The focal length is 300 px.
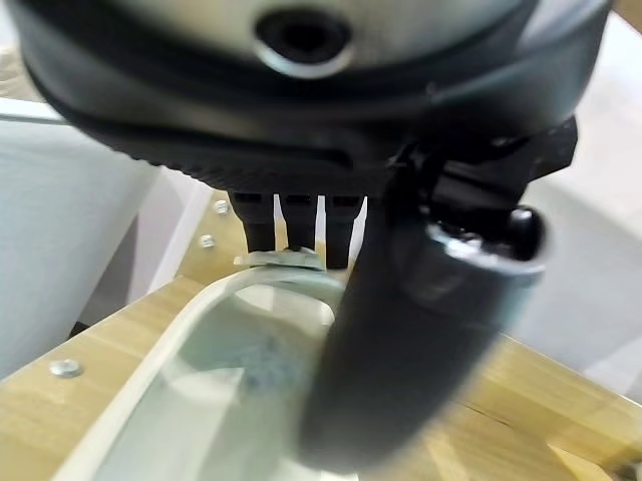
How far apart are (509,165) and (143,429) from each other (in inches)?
6.21

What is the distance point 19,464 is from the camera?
0.314 feet

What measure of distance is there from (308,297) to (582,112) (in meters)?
0.271

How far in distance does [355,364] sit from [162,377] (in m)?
0.116

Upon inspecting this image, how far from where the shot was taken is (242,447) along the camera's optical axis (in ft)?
0.453

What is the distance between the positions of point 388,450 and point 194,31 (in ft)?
0.323

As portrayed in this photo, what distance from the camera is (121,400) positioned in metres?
0.131

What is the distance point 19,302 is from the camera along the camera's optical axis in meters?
0.360

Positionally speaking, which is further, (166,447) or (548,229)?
(166,447)

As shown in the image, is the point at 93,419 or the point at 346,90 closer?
the point at 346,90

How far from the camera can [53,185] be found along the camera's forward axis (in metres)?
0.328

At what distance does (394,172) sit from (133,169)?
0.442 metres

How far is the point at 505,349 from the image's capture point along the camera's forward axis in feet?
0.933

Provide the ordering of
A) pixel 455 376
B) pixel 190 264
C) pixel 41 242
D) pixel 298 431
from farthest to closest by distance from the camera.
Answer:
1. pixel 41 242
2. pixel 190 264
3. pixel 298 431
4. pixel 455 376

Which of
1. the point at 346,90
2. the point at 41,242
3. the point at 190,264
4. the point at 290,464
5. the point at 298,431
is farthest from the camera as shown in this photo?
the point at 41,242

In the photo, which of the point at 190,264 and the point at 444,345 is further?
the point at 190,264

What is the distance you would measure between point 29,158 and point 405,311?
0.416 metres

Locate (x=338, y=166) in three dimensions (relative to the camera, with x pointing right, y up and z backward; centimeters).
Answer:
(0.1, 1.6, -5.7)

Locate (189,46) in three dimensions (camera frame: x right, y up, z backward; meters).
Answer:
(-0.020, 0.028, -0.041)

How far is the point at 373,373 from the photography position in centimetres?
7.0

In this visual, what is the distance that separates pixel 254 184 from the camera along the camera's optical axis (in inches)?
2.71

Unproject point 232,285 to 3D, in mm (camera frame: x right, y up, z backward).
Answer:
(-53, -17, -156)

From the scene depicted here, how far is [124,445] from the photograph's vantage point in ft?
0.383
